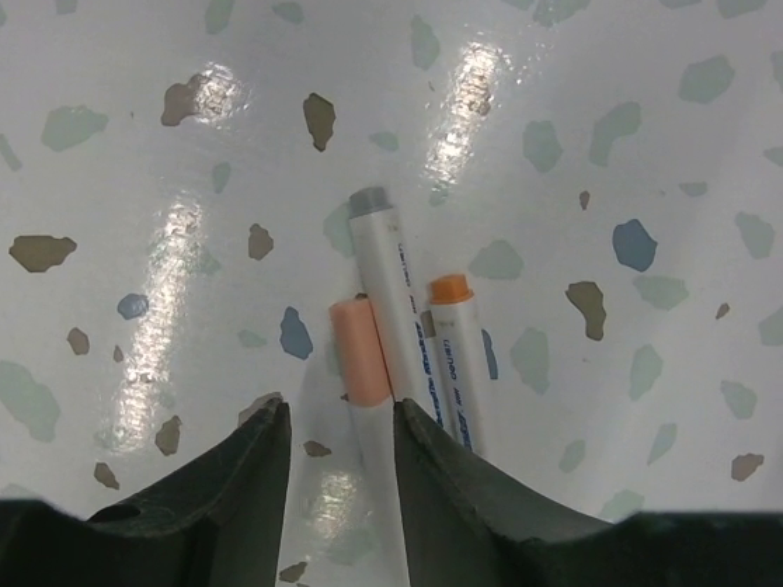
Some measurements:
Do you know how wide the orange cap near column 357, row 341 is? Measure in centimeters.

Roughly 1.2 centimetres

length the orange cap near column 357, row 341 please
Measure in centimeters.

Roughly 3.1 centimetres

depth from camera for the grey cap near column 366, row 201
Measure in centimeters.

Roughly 16.0 centimetres

